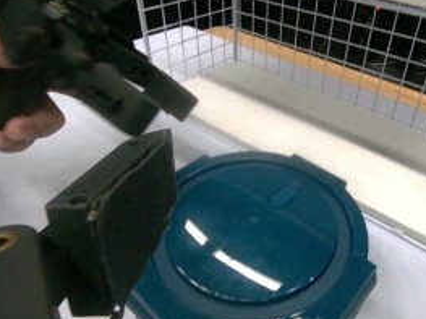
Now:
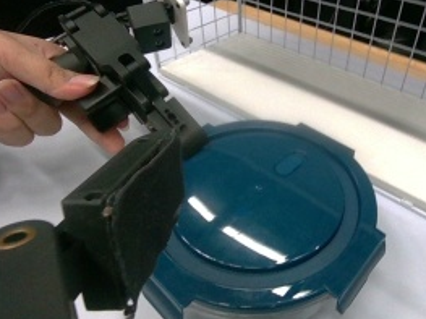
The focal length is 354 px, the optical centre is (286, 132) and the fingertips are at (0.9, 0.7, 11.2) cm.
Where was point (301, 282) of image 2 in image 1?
[295, 315]
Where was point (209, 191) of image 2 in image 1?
[206, 222]
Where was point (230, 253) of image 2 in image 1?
[226, 285]
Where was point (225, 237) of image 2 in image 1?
[221, 267]
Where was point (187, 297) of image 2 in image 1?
out of view
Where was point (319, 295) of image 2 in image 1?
out of view
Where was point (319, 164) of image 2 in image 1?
[313, 195]
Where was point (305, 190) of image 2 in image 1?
[299, 221]
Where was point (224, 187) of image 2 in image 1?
[220, 218]
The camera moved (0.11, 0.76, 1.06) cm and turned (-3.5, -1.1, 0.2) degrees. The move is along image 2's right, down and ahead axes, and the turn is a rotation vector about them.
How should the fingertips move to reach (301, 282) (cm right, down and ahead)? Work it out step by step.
Match in image 1: (295, 315)
Lens distortion: small
Without the rotation = (295, 315) rotated by (3.5, 1.1, -0.2) degrees = (302, 288)
Parallax in y = 288 − 282 = 6 px, too small to triangulate
Depth ≈ 17.4 cm
Right of the camera = (x − centre x) × depth ÷ focal length = (301 − 286) × 17.4 ÷ 354 = 0.7 cm
Down from the camera = (y − centre y) × depth ÷ focal length = (282 − 132) × 17.4 ÷ 354 = 7.4 cm
From the fingertips = (right, down, depth) − fingertips = (0.7, 7.4, 17.4) − (0.9, 0.7, 11.2) = (-0.2, 6.7, 6.2) cm
Between the fingers? no
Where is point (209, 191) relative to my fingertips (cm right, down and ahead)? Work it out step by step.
Match in image 1: (206, 222)
Lens distortion: small
Without the rotation = (206, 222) rotated by (3.5, 1.1, -0.2) degrees = (214, 199)
Parallax in y = 199 − 191 = 8 px, too small to triangulate
Depth ≈ 21.4 cm
Right of the camera = (x − centre x) × depth ÷ focal length = (209 − 286) × 21.4 ÷ 354 = -4.7 cm
Down from the camera = (y − centre y) × depth ÷ focal length = (191 − 132) × 21.4 ÷ 354 = 3.6 cm
From the fingertips = (right, down, depth) − fingertips = (-4.7, 3.6, 21.4) − (0.9, 0.7, 11.2) = (-5.6, 2.9, 10.2) cm
Between the fingers? no
